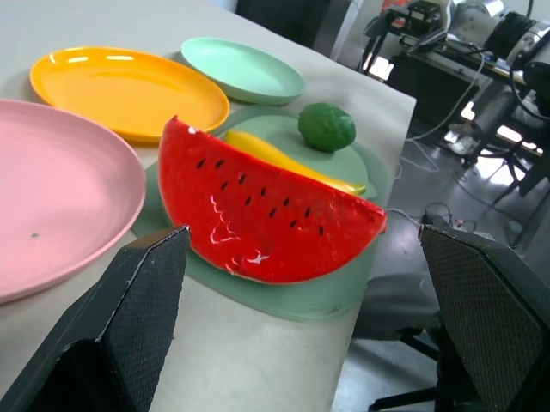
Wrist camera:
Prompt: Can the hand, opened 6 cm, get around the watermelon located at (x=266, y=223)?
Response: nope

